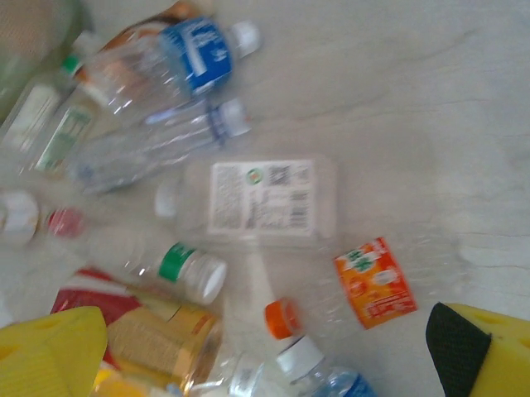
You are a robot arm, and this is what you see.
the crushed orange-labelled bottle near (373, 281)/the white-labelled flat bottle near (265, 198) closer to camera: The crushed orange-labelled bottle
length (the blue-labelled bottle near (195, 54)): 17.5 cm
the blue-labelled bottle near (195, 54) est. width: 6.3 cm
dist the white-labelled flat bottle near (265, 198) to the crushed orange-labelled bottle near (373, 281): 10.1 cm
